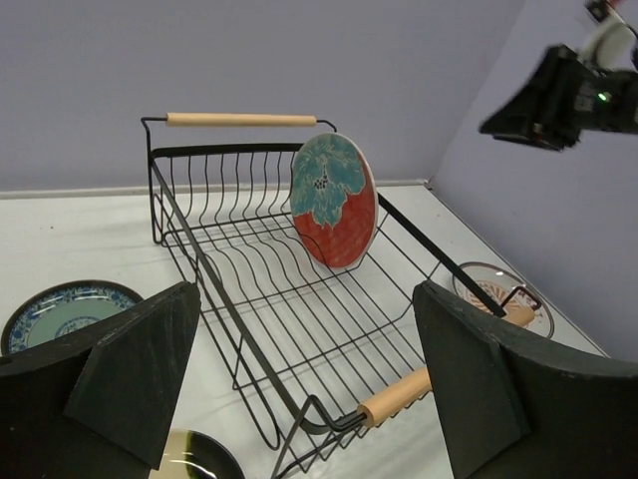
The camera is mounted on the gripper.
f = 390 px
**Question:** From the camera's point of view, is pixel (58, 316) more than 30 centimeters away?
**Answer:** yes

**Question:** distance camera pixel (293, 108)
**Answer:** 74.4 centimeters

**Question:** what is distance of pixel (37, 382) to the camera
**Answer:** 6.5 centimeters

